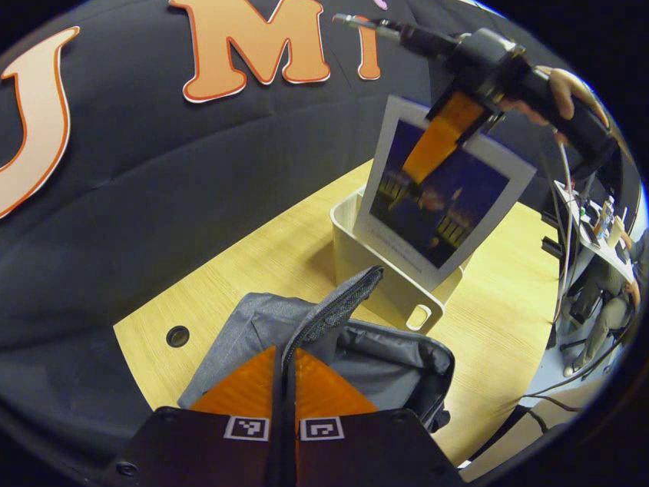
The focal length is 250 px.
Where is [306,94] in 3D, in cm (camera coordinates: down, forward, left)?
(-39.5, 47.9, 2.3)

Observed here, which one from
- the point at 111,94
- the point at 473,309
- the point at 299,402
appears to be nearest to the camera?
the point at 299,402

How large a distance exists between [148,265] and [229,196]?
24.5 cm

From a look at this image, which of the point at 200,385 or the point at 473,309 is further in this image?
the point at 473,309

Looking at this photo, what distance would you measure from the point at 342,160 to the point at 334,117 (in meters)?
0.194

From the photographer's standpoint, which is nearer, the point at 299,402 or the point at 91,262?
the point at 299,402

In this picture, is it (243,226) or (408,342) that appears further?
(243,226)

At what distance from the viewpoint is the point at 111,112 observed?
0.195 m

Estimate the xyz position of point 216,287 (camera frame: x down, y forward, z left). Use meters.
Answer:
(0.113, 0.501, 0.239)

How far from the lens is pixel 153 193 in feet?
1.108

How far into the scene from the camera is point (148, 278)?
1.407ft

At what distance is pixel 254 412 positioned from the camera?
0.069m

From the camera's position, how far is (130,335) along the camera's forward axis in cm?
39.2

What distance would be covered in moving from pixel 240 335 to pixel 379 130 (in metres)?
0.902

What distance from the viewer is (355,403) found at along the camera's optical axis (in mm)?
81

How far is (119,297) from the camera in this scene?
384 mm

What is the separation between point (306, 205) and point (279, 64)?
0.450m

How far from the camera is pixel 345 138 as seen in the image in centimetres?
71.0

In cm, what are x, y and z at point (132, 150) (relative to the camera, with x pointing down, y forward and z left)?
(-16.5, 26.1, 28.0)

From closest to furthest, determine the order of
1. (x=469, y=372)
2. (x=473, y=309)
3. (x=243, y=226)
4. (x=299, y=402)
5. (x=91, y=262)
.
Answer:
(x=299, y=402), (x=91, y=262), (x=469, y=372), (x=473, y=309), (x=243, y=226)

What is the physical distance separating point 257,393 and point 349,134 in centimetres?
79.1

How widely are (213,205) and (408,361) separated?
0.498m

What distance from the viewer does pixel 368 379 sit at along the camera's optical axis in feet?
1.079
